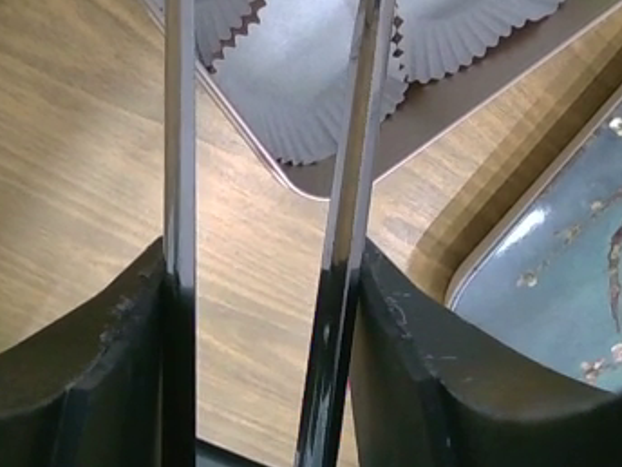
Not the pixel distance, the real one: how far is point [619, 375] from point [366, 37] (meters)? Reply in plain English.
Around 0.34m.
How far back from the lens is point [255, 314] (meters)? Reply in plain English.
That's 0.31m.
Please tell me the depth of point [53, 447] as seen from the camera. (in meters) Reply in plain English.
0.06m.
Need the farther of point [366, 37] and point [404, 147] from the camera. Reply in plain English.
That would be point [404, 147].
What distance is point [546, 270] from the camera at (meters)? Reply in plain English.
It's 0.34m away.
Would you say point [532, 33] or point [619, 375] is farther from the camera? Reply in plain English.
That's point [619, 375].
